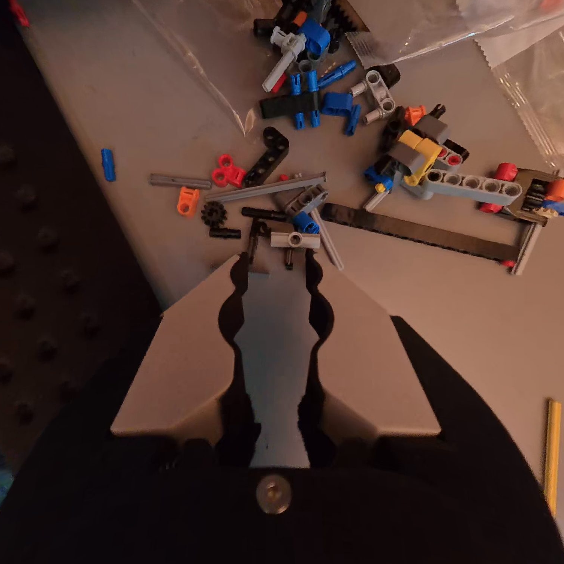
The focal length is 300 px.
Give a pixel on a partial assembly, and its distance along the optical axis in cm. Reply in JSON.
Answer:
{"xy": [463, 185], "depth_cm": 14.0}

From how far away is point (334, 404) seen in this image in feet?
0.23

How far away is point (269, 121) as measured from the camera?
0.533ft

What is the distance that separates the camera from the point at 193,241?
16.1 centimetres

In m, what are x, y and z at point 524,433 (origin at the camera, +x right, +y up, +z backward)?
(0.128, -0.080, -0.161)

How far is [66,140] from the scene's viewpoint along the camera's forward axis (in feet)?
0.49

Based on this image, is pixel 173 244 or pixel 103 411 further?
pixel 173 244

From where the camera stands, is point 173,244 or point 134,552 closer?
point 134,552

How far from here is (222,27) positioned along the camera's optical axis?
16.1 cm

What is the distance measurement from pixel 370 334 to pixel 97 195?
147 millimetres

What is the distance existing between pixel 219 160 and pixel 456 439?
0.15 meters

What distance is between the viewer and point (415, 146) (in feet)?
0.44

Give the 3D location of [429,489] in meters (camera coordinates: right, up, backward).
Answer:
(0.024, -0.034, -0.050)

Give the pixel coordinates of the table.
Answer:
(424, 333)

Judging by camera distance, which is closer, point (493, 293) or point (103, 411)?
point (103, 411)

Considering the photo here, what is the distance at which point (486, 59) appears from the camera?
163 millimetres

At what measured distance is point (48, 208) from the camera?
13.9 cm

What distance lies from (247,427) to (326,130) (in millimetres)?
163
